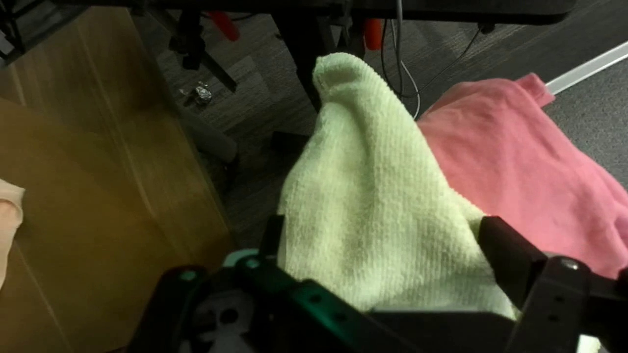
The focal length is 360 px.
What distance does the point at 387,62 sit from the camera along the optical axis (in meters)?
1.33

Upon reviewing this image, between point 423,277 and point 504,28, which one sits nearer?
point 423,277

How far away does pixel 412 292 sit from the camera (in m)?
0.14

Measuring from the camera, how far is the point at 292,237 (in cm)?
15.1

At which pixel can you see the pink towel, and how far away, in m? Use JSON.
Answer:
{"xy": [505, 141], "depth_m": 0.170}

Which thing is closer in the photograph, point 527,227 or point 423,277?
point 423,277

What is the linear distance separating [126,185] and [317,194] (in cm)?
57.5

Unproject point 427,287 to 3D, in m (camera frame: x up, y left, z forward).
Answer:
(-0.043, -0.044, 0.141)

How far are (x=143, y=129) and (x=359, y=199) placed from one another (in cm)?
61.8

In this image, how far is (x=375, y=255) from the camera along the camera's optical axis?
143mm

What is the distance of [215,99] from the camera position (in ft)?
5.01

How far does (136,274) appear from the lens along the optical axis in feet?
1.53

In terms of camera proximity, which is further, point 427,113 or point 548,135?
point 427,113

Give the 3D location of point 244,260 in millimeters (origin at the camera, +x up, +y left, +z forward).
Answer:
(-26, 23, 114)

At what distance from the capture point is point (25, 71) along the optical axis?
76.3 centimetres

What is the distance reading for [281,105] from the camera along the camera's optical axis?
4.745 feet

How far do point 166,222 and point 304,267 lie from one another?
21.21 inches

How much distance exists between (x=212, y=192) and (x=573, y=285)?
57.7cm

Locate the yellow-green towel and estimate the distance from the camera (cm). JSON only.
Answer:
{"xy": [362, 186], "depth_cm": 16.1}
